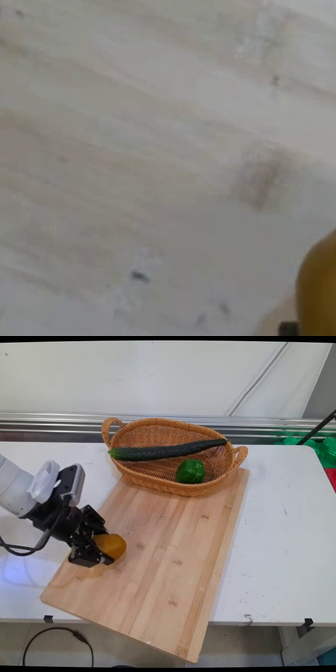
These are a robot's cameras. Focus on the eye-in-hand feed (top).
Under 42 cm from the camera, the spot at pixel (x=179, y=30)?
yes
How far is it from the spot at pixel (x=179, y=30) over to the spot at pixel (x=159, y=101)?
2.7 cm
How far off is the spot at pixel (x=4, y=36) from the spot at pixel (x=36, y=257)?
7.9 cm
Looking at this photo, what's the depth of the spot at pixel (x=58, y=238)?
25.2 cm
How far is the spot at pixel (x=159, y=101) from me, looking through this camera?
26.7 cm
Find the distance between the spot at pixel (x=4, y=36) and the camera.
28.0 cm
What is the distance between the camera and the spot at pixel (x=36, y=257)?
25.0 cm
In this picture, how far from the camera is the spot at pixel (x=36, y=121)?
26.7 cm
